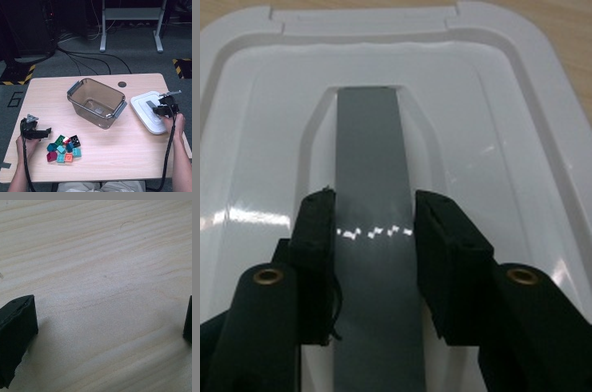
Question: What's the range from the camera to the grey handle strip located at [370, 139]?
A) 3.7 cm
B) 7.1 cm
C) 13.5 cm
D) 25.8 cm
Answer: C) 13.5 cm

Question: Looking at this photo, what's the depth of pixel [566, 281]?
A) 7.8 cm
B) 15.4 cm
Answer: B) 15.4 cm

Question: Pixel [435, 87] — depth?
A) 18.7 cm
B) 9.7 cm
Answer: A) 18.7 cm

